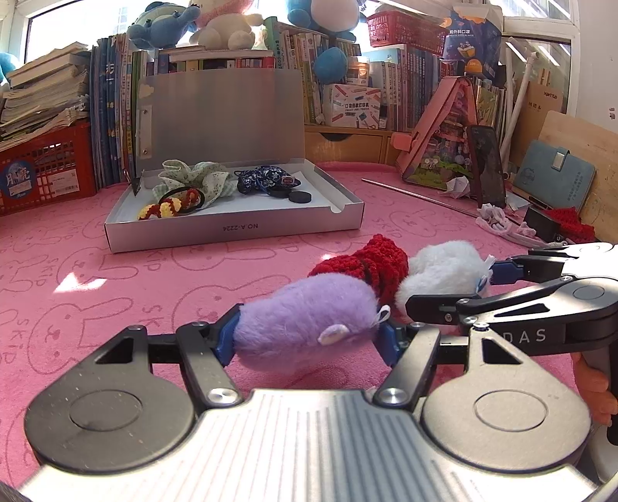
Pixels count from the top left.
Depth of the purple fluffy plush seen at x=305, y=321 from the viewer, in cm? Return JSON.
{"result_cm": 11}
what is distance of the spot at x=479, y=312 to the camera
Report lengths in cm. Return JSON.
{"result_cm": 13}
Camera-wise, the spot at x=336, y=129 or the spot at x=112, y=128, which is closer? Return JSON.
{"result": "spot at x=112, y=128"}
